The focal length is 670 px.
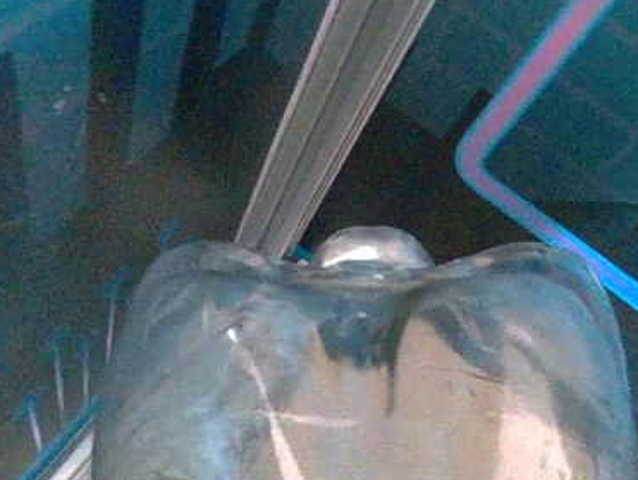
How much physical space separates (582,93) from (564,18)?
38 mm

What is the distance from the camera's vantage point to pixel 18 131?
6.51 inches

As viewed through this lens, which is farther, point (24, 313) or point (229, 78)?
point (229, 78)

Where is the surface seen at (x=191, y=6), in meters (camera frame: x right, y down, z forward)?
(-0.037, -0.068, 0.201)

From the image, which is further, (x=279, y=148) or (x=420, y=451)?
(x=279, y=148)

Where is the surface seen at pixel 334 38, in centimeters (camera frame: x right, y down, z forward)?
(0.8, -9.6, 32.9)

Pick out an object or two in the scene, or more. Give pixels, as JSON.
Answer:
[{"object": "clear bottle", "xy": [353, 387]}]

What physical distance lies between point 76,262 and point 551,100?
9.15 inches

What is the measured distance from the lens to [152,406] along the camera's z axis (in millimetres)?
69

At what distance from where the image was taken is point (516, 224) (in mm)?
393

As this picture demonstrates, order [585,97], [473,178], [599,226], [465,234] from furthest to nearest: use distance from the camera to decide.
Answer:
1. [465,234]
2. [473,178]
3. [599,226]
4. [585,97]

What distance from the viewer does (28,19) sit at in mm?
143

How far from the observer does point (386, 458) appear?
0.200 feet

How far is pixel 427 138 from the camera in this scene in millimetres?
388

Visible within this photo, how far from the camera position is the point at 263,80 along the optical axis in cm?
30.6

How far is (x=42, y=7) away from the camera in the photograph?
0.144 m

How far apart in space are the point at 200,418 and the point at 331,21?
284 millimetres

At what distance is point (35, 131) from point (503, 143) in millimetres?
256
